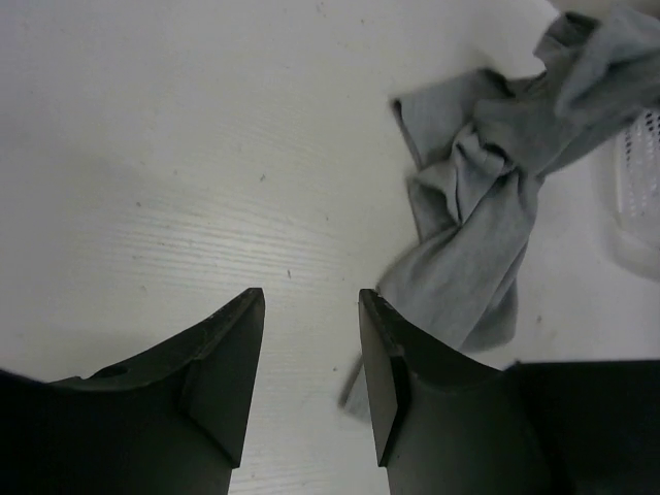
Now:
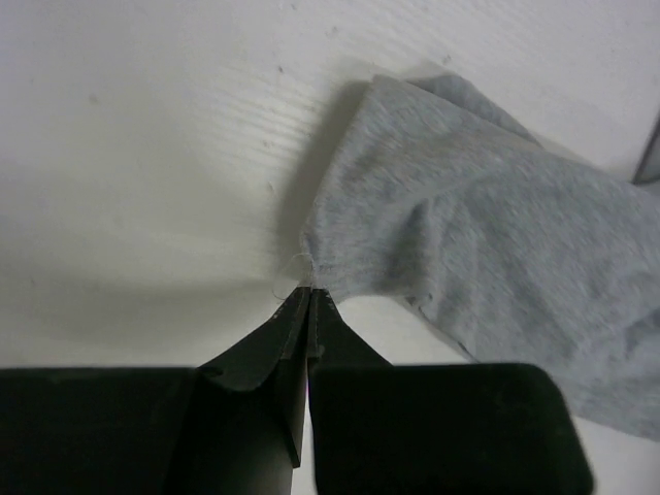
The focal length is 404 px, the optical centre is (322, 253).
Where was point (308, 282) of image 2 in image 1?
moved
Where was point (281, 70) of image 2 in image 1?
[137, 205]
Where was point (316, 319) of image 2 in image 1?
on the gripper
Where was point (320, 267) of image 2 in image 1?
moved
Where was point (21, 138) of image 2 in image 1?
out of view
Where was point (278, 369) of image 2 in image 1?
on the gripper
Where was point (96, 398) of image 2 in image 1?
on the gripper
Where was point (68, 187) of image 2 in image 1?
out of view
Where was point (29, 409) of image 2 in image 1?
on the gripper
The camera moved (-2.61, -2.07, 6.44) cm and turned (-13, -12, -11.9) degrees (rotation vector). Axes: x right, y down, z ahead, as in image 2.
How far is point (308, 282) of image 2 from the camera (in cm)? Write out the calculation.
Match in image 1: it moved, so can't triangulate
Depth by eye ≈ 17.2 cm
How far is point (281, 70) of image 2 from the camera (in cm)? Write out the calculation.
Match in image 1: (137, 205)
Lens distortion: small
Corrected for the turn = (137, 205) rotated by (13, 12, 11.9) degrees = (246, 86)
Disparity in x = 246 - 281 = -35 px
Pixels from centre = 246 - 322 = -76 px
Depth = (focal length · move right - pixels from centre · move ahead) / disparity = (404 · (-2.61) - (-76) · 6.44) / (-35) = (-1054.44 - (-489.44)) / (-35) = -565 / (-35) = 16.1 cm
